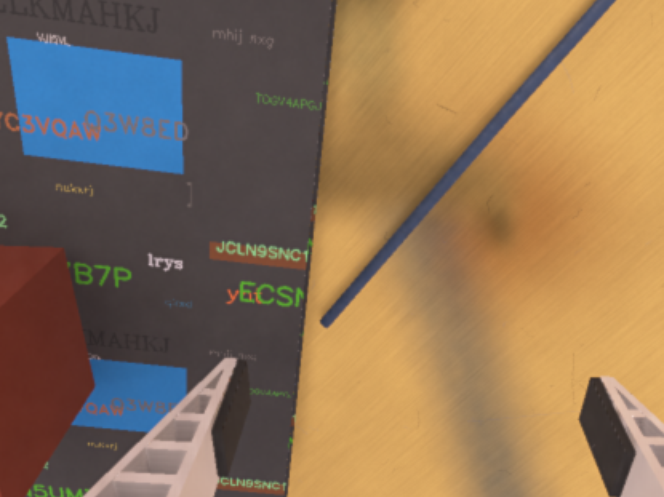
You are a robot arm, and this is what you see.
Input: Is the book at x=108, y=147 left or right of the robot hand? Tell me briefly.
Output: Looks like left.
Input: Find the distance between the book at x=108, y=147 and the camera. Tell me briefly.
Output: Estimated at 0.122 metres.
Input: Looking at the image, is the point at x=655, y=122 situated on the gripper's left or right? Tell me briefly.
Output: Right.
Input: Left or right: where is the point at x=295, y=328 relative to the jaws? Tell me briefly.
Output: It's left for the point at x=295, y=328.
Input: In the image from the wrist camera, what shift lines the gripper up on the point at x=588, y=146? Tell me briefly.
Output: The offset is 0.046 metres right and 0.045 metres up.
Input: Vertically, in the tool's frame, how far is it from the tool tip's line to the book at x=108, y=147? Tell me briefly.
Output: Target offset 0.054 metres up.
